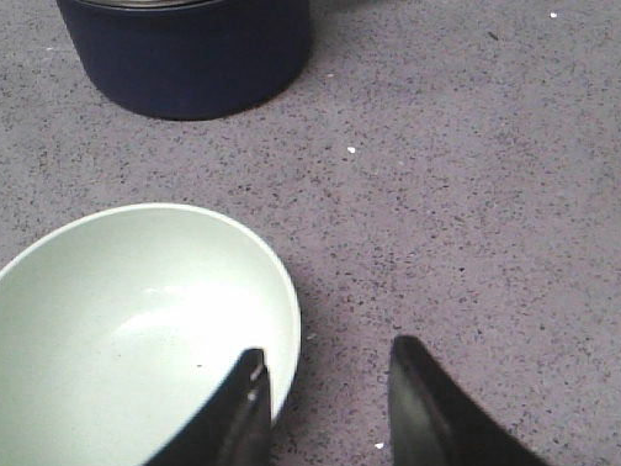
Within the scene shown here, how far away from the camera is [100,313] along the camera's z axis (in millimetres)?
295

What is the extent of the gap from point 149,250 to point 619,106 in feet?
0.994

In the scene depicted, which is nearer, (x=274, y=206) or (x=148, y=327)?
(x=148, y=327)

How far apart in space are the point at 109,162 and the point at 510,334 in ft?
0.820

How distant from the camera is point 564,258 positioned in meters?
0.317

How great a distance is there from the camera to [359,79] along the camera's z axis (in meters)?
0.410

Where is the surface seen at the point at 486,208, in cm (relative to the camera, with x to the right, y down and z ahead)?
(9.9, -1.4, 33.9)

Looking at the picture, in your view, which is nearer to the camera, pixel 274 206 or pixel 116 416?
pixel 116 416

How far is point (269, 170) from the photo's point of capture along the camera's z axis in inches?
14.27

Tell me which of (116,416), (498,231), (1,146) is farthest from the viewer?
(1,146)

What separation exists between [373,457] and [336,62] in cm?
26.9

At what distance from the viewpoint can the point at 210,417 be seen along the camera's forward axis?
87 mm

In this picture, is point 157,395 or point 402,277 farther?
point 402,277

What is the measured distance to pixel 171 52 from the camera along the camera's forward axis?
0.345 meters

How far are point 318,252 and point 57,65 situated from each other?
0.245m

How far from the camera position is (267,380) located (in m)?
0.101

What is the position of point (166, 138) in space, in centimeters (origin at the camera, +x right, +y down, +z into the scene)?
(-9.0, -5.9, 38.2)

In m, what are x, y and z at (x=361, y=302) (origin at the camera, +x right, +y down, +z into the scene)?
(0.026, 0.035, 0.306)

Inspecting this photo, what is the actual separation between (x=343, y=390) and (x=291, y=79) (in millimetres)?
218

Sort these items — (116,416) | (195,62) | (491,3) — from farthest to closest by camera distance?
1. (491,3)
2. (195,62)
3. (116,416)

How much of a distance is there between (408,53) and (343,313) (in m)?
0.213

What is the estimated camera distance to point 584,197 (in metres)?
0.341

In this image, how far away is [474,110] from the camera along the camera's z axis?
38.8 cm
